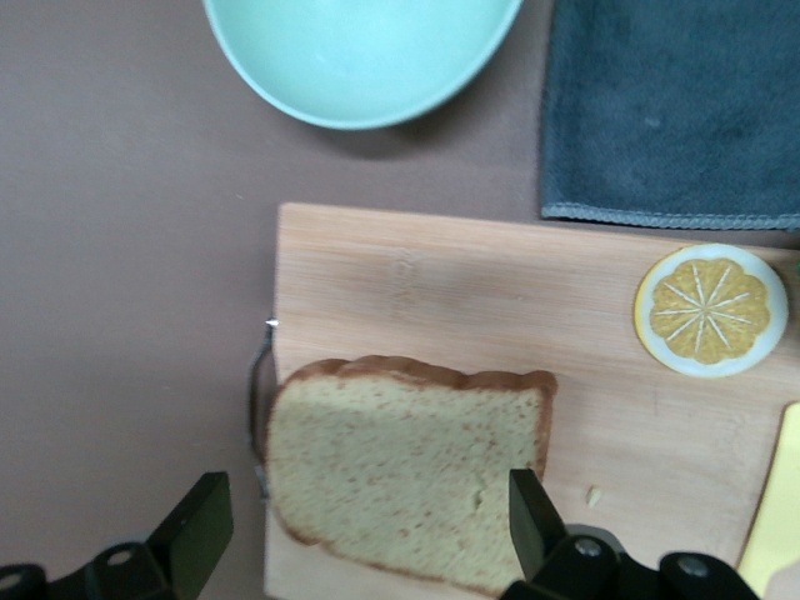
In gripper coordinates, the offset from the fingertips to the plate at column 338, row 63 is 0.7 inches left, 6.5 inches up and 3.2 inches forward.
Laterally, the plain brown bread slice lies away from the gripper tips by 0.3 inches right.
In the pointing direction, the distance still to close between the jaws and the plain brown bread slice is 2.9 inches.
